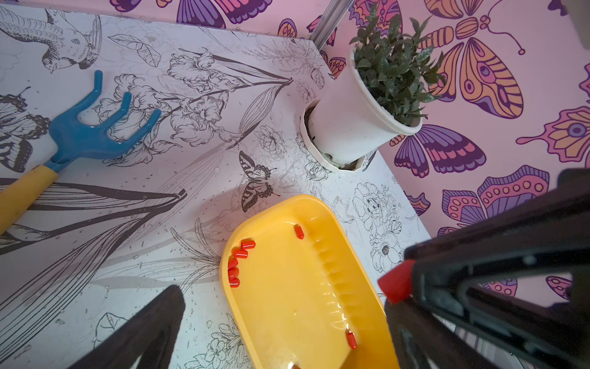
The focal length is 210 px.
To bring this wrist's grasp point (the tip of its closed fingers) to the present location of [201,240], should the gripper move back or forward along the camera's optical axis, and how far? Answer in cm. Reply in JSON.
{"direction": "forward", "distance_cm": 15.6}

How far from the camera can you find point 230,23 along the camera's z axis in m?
0.447

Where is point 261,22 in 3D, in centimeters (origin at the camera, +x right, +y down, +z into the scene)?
(-5.4, -34.8, 48.6)

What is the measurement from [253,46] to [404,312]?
1.633 ft

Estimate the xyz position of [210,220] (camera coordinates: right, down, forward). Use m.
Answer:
(-0.096, 0.047, 0.265)

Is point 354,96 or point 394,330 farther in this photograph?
point 354,96

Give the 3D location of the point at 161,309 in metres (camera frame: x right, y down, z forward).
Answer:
(-0.046, 0.045, 0.078)

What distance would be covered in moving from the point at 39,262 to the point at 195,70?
29.7 centimetres

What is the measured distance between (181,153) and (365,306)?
316 mm

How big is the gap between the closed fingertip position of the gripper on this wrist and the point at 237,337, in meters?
0.184

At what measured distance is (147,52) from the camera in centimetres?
31.4

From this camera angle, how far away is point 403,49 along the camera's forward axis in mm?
297

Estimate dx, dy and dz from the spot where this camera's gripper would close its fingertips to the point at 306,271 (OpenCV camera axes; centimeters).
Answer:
(3.1, 7.2, 20.6)

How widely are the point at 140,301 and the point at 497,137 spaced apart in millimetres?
632

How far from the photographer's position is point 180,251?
23.6cm

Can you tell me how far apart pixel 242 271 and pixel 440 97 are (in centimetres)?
52.9

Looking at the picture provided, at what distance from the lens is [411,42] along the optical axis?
0.303 m

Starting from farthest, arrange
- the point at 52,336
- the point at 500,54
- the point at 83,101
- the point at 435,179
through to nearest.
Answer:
1. the point at 435,179
2. the point at 500,54
3. the point at 83,101
4. the point at 52,336

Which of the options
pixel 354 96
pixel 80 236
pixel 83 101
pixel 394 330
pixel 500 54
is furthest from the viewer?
pixel 500 54

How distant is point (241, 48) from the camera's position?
0.424 metres

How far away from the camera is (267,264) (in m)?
0.276

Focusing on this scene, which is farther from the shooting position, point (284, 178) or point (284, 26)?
point (284, 26)

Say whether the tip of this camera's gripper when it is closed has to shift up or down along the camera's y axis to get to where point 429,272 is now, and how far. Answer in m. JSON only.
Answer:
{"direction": "up", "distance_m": 0.020}

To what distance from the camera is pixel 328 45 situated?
24.44 inches

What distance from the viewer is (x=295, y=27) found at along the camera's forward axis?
0.551m

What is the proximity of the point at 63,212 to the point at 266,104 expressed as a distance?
12.37 inches

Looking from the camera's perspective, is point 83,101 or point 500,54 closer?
point 83,101
